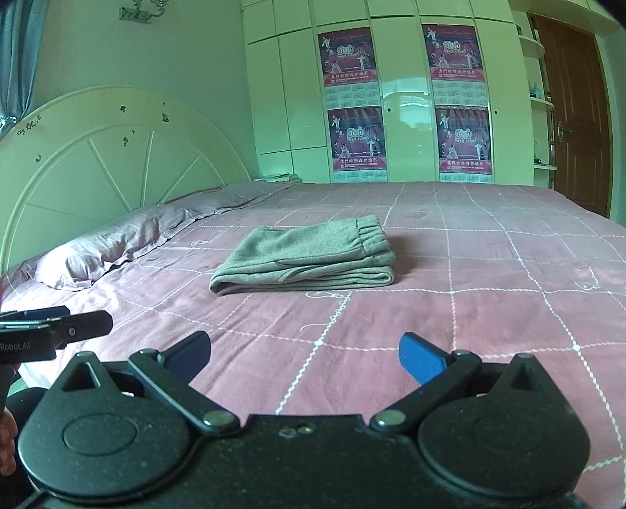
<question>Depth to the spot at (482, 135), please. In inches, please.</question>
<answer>Somewhere near 62.5 inches.</answer>
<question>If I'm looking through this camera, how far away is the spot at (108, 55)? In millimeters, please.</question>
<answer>Maybe 835 millimeters.</answer>
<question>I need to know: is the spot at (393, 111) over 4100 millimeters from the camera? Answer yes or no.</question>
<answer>No</answer>
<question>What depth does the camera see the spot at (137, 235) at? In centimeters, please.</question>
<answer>Approximately 82.7 centimeters.</answer>
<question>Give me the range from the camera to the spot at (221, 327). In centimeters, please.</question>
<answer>I'd say 38.4 centimeters.</answer>
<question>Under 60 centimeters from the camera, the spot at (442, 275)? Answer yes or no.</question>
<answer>Yes</answer>
